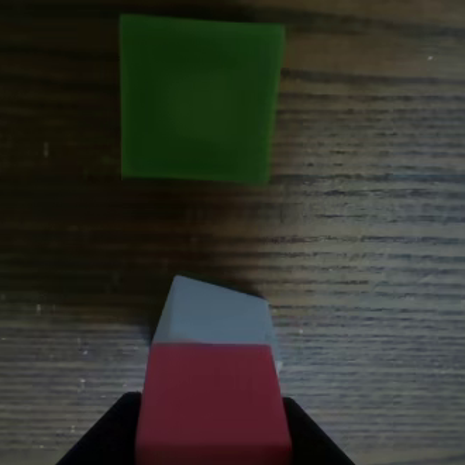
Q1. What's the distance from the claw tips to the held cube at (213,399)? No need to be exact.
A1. 2 centimetres

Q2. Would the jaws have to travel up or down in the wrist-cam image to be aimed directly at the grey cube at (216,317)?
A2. Up

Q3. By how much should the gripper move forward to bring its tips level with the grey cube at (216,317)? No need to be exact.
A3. 2 centimetres

